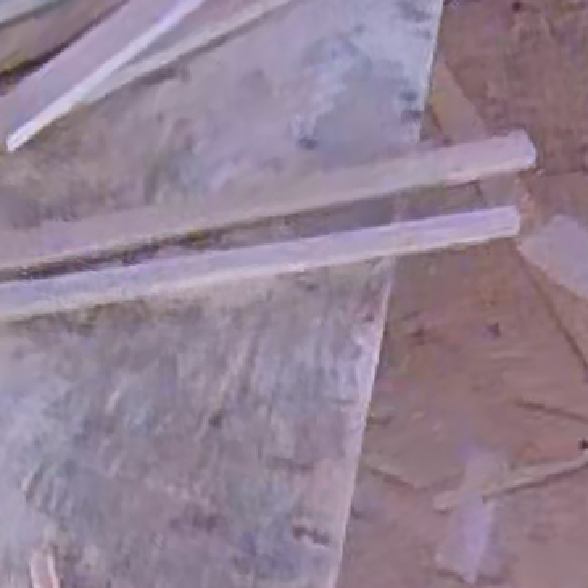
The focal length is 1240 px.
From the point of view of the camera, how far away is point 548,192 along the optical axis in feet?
6.562

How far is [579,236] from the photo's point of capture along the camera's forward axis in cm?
195.7

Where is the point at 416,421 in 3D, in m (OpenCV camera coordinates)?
(0.166, 0.174, 1.705)

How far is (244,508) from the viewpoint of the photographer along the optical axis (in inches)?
23.64

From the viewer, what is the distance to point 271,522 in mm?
599

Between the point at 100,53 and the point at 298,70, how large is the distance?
0.130 meters

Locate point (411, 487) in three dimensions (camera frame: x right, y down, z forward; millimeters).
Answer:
(155, 255, 1640)

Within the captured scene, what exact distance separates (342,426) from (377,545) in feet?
3.208

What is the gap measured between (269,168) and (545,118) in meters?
1.569

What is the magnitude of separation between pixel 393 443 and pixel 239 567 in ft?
3.660

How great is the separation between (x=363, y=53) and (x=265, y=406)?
0.302 meters

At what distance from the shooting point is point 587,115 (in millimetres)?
2301

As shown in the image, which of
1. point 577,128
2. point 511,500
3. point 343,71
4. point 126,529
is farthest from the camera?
point 577,128

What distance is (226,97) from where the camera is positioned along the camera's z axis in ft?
2.640

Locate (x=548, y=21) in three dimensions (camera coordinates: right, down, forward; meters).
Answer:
(0.452, -0.484, 2.348)

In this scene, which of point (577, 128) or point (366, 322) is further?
point (577, 128)

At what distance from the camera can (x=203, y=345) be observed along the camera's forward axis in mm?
660

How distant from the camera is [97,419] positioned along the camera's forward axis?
626mm

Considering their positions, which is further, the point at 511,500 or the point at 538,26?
the point at 538,26

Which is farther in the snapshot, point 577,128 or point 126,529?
point 577,128

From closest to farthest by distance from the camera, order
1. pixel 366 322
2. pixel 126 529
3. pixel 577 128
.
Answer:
pixel 126 529, pixel 366 322, pixel 577 128

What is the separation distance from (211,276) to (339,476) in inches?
5.32

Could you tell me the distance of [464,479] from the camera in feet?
5.452
